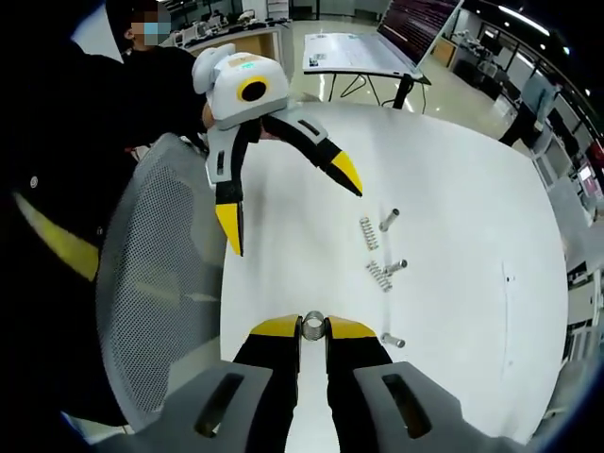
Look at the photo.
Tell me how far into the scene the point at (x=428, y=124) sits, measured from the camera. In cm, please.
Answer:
44
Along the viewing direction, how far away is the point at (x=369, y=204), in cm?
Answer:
34
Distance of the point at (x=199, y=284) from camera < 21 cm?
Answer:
no
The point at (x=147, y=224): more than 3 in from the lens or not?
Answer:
yes
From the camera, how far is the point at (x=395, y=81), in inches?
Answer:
73
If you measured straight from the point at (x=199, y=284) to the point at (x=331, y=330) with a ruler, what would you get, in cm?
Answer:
27
